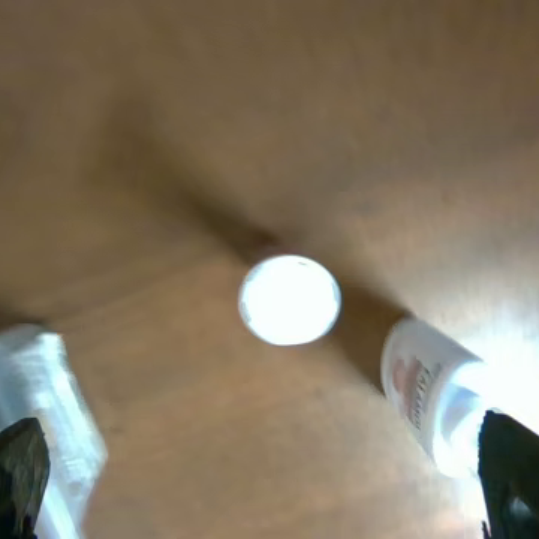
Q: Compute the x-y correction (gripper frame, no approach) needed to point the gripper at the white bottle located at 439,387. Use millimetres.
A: right by 96, down by 82
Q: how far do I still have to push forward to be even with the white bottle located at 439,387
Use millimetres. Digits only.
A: 122
